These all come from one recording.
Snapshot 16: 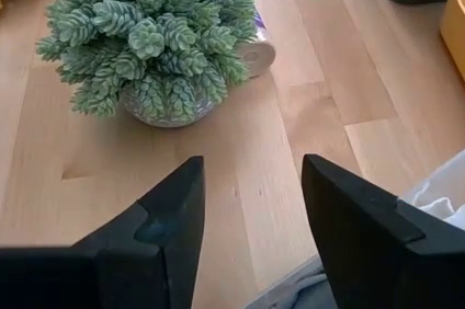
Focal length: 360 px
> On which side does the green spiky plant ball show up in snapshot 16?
left
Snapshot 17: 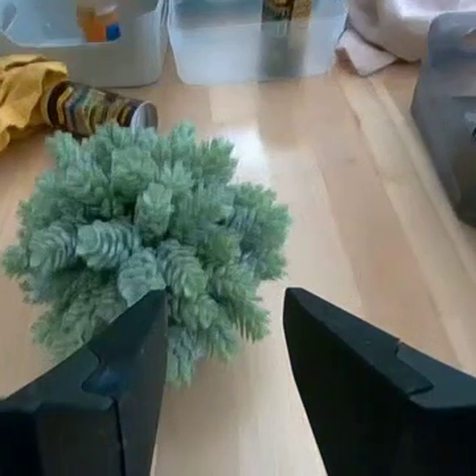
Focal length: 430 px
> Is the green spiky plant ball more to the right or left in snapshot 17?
left
